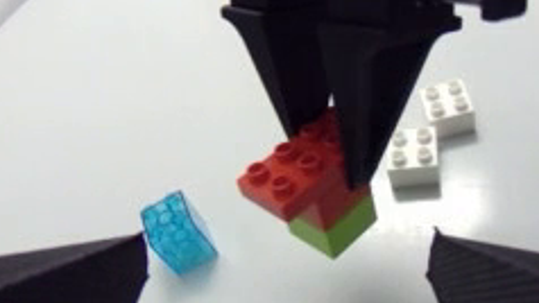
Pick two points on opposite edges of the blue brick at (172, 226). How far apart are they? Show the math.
Real size ≈ 4.7 cm
Edge pixels: (160, 202), (194, 266)
Size in the image = √((194 − 160)² + (266 − 202)²) = 72 px
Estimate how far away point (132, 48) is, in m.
0.550
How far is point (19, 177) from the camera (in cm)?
45.5
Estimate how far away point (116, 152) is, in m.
0.432
